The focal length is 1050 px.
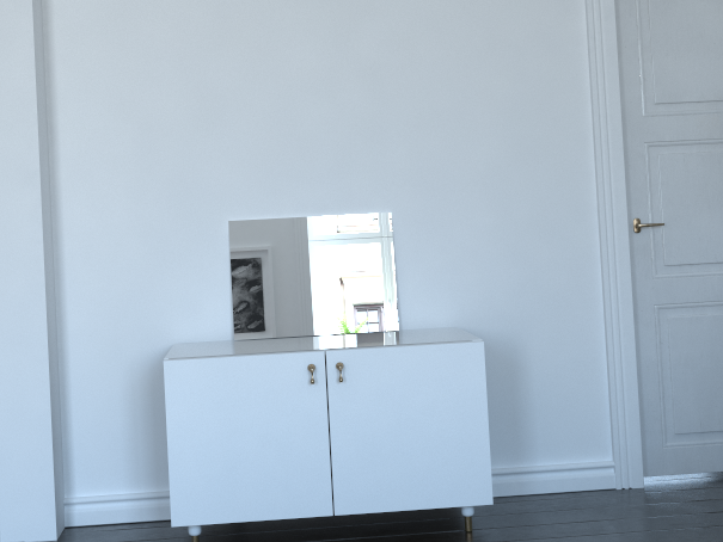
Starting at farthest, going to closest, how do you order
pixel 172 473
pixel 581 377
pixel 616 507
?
pixel 581 377 > pixel 616 507 > pixel 172 473

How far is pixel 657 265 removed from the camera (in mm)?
4713

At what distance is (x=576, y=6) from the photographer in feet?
15.0

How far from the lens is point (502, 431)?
15.1 feet

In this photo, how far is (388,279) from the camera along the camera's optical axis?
450 cm

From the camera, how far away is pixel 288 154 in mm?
4469

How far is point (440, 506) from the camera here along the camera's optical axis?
4.02 metres

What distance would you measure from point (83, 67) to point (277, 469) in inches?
73.3

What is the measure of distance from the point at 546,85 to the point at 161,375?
2.07 m

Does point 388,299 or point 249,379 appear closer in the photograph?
point 249,379

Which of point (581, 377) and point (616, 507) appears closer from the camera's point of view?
point (616, 507)

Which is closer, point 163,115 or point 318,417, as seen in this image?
point 318,417

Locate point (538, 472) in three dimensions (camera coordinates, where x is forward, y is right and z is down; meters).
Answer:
(4.61, 0.75, 0.86)

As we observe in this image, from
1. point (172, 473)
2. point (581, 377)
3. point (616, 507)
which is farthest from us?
point (581, 377)

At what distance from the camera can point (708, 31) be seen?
184 inches

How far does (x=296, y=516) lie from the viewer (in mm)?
3969

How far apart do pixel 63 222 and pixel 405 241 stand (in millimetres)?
1452

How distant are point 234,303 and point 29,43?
136 cm

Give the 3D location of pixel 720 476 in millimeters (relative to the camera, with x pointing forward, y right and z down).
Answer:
(4776, 1574, 900)

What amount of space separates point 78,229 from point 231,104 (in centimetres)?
84

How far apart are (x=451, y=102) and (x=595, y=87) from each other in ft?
2.07

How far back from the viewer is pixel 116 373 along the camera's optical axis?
443 centimetres

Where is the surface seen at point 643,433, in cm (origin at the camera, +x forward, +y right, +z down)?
(473, 123, 71)
